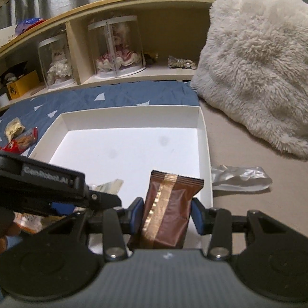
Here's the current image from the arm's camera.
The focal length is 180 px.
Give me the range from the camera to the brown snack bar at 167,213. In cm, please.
That's 12.2 centimeters.
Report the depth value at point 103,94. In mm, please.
I'd say 493 millimeters.
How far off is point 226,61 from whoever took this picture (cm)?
It's roughly 31.9 centimeters from the lens.
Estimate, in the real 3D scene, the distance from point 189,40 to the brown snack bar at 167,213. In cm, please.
approx 76.0 centimeters
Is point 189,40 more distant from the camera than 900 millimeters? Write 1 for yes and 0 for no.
0
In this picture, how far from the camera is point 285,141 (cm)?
Around 27.9 centimeters.
